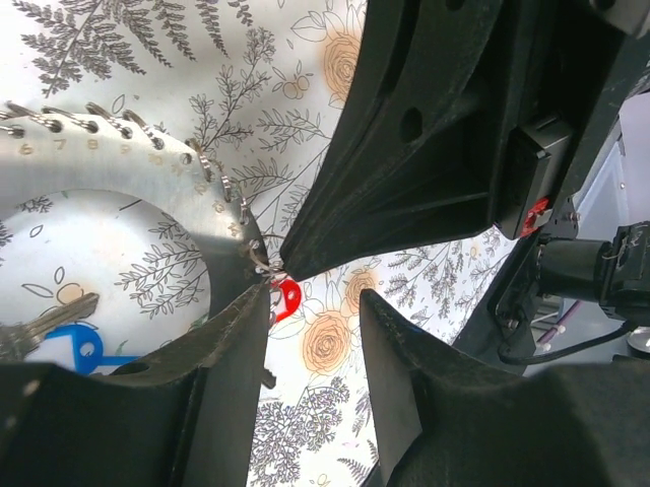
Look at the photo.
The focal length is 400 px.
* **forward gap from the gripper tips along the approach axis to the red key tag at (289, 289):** 1.7in
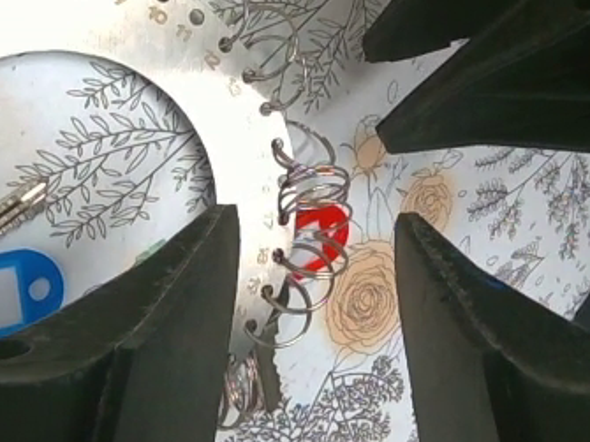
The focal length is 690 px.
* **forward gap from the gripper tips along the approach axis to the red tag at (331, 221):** 1.9in
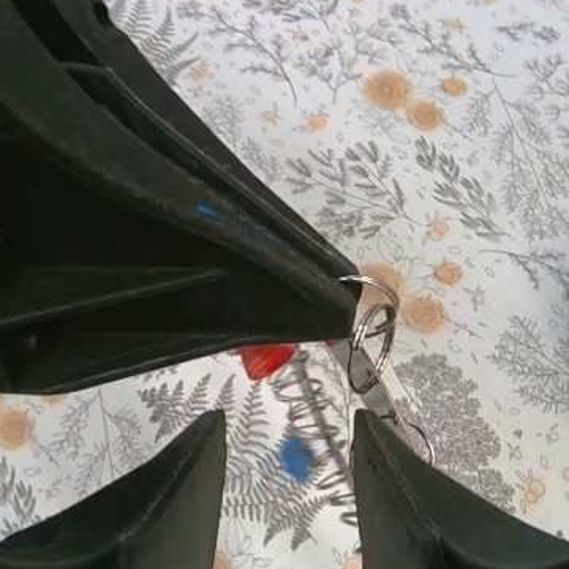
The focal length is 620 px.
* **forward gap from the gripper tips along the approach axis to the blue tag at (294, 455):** 5.4in
